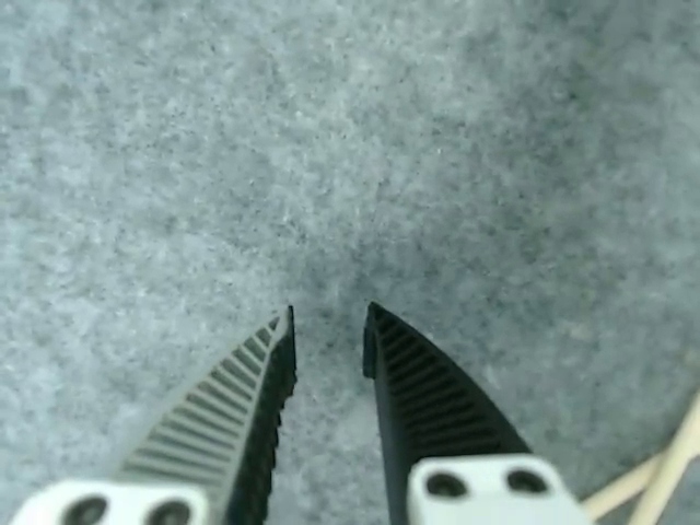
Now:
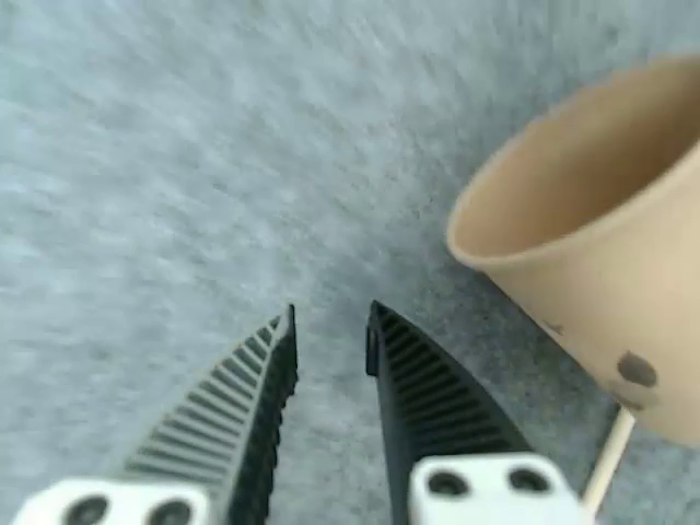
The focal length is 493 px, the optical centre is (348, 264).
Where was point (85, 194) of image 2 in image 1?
out of view
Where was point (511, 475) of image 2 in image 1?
on the gripper
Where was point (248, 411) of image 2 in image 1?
on the gripper
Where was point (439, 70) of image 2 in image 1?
out of view
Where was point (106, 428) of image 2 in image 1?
[173, 116]
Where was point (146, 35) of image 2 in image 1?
out of view
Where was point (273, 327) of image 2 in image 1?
on the gripper
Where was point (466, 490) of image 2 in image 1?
on the gripper
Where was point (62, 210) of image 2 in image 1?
out of view
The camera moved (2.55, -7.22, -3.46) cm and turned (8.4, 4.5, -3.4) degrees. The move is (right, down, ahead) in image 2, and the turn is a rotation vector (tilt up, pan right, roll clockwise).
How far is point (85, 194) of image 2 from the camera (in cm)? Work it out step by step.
Same point in image 1: out of view, so can't triangulate
Depth by eye ≈ 14.8 cm
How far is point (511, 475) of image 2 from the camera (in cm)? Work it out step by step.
Same point in image 1: it moves with the camera, so can't triangulate
Depth by eye ≈ 7.6 cm
